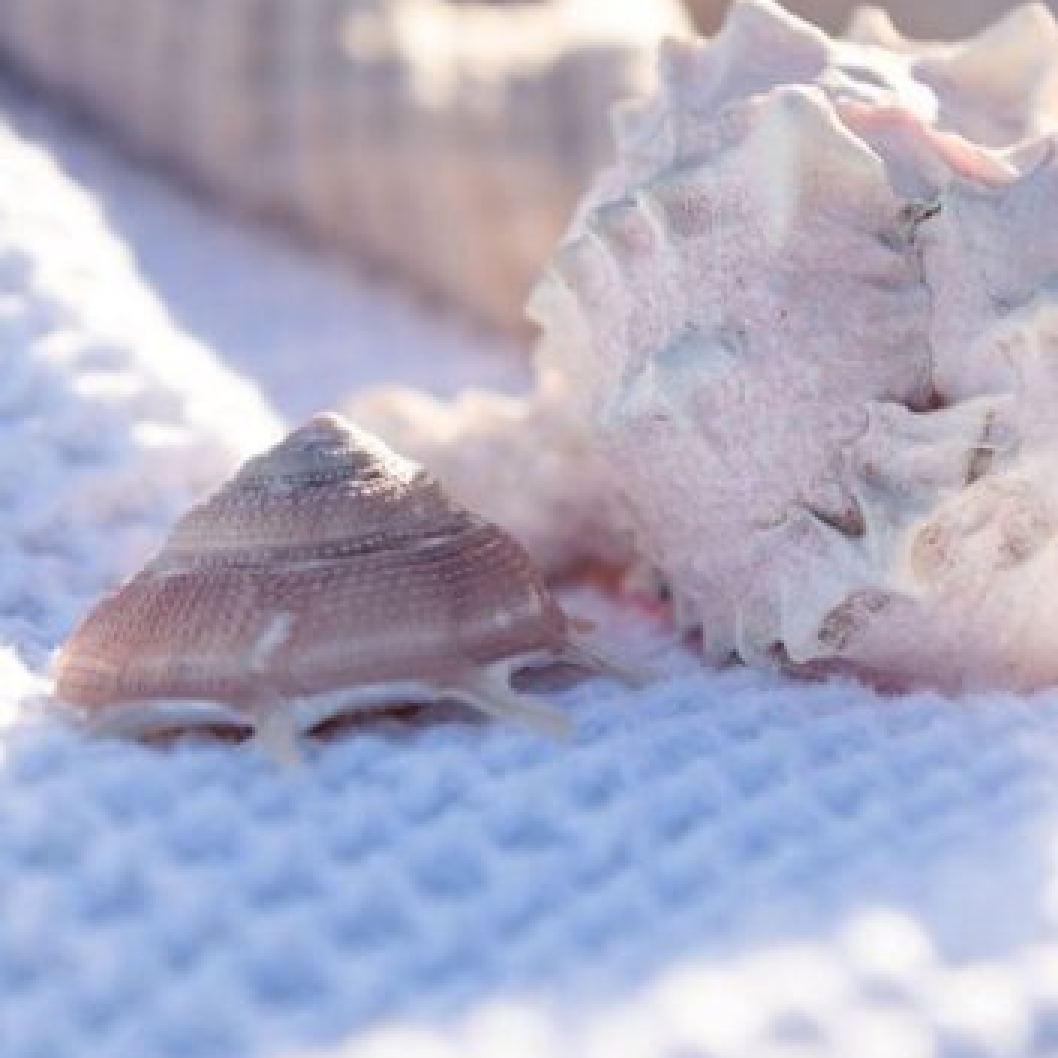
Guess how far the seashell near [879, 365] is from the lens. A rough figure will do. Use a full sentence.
By my estimate, the seashell near [879, 365] is 405 millimeters from the camera.
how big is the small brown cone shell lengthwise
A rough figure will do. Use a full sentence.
The overall length of the small brown cone shell works out to 43 millimeters.
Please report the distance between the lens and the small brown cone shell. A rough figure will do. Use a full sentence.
By my estimate, the small brown cone shell is 400 millimeters from the camera.
